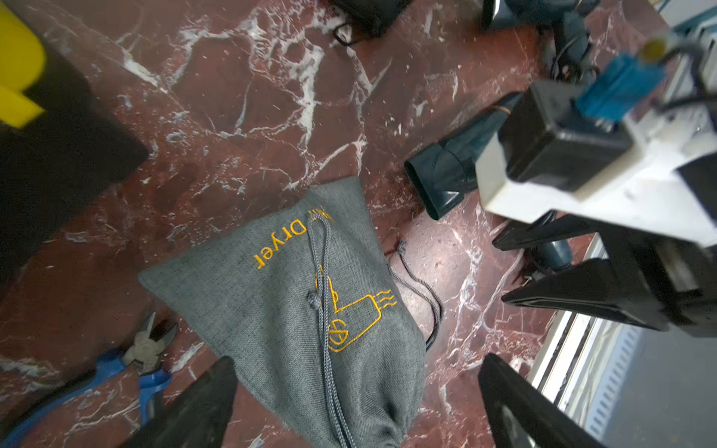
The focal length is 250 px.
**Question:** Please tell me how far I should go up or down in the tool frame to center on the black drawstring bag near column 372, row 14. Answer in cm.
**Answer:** Up by 15.6 centimeters.

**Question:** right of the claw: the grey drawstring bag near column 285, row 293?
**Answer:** No.

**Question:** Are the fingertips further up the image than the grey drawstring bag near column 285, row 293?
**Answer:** No.

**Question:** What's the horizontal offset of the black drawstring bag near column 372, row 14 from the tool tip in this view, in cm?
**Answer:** Right by 1.6 centimeters.

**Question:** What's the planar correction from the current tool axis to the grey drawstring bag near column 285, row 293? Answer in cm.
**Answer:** Left by 5.5 centimeters / down by 4.2 centimeters.

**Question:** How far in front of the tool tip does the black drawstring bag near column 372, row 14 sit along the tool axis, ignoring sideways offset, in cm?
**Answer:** 28.6 centimeters.

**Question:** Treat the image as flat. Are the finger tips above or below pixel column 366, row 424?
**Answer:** Above.

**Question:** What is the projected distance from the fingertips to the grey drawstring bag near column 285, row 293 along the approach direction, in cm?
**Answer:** 8.4 centimeters.

